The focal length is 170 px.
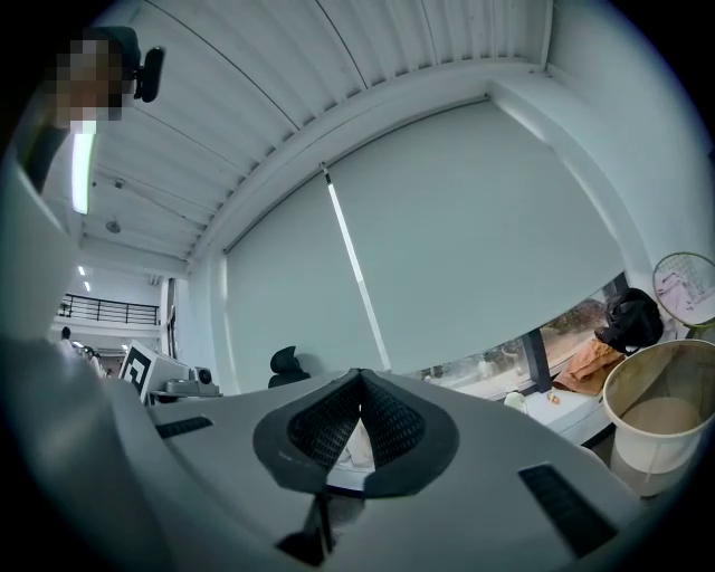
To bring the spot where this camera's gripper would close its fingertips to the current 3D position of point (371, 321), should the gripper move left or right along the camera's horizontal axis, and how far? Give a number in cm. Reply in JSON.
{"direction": "right", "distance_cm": 8.5}

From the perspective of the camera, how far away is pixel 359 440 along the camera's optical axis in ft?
2.182

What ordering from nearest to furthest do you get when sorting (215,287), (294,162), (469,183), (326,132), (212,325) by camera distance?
(469,183) < (326,132) < (294,162) < (212,325) < (215,287)

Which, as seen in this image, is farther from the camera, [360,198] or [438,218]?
[360,198]

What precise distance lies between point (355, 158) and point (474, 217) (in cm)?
111.3

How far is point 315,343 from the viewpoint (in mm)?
1134

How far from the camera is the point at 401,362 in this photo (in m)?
0.892

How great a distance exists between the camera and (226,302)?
5.797 feet

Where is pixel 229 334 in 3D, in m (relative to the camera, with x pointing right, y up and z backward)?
(-1.520, -0.561, -1.657)

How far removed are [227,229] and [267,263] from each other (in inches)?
37.01

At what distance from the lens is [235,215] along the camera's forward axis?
1.615 meters

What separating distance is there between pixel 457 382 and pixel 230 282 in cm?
257.1

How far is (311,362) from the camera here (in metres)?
1.127

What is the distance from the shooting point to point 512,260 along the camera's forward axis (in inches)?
28.25

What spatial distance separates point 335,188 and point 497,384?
6.339ft

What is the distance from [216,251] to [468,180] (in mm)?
2826

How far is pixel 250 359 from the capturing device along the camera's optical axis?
1.426 metres

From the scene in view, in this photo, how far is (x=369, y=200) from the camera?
114.3cm

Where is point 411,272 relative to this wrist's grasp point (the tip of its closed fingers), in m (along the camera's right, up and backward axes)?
(0.316, 0.140, -0.843)

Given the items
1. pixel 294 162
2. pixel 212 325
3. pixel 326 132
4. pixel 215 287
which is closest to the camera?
pixel 326 132

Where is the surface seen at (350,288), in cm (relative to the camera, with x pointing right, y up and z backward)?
(-5.4, -1.2, -109.0)

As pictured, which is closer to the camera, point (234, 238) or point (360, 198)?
point (360, 198)

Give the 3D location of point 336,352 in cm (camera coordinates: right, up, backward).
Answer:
(-14.3, -43.1, -105.8)

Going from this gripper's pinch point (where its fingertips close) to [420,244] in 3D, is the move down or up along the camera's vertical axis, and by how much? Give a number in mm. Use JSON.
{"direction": "up", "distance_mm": 309}

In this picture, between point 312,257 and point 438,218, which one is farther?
point 312,257

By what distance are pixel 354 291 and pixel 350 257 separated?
0.771 ft

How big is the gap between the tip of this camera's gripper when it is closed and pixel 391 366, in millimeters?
924
